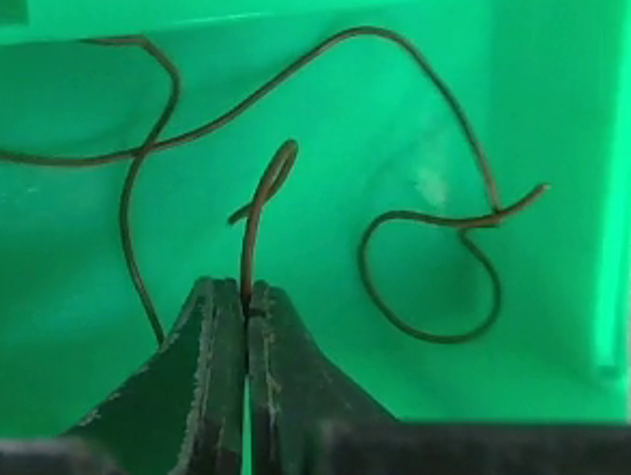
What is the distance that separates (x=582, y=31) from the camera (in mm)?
183

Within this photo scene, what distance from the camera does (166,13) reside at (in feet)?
0.331

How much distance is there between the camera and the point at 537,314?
0.215 metres

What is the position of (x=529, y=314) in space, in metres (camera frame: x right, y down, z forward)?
(0.054, 0.019, 0.218)

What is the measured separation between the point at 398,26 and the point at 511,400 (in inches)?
3.63

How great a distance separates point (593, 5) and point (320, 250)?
0.085m

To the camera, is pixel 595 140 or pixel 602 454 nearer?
pixel 602 454

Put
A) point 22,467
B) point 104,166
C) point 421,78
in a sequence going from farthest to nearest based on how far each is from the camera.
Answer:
point 421,78
point 104,166
point 22,467

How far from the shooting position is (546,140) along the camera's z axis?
0.655 feet

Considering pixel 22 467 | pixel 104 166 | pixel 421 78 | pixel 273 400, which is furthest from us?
pixel 421 78

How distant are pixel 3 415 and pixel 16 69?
82mm

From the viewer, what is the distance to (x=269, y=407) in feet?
0.291

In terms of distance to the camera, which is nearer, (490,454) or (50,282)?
(490,454)

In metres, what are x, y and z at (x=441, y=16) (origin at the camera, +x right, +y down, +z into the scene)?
(0.030, -0.053, 0.202)

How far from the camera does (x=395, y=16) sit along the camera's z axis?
0.198 metres

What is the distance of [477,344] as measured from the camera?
0.225 m

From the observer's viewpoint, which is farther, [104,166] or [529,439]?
[104,166]

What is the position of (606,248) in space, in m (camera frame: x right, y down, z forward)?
(0.065, 0.002, 0.193)

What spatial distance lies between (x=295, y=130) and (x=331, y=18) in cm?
2.7

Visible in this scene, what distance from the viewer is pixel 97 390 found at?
204mm

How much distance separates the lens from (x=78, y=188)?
18.5 cm

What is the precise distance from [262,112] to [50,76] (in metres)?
0.049

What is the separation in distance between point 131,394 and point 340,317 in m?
0.131
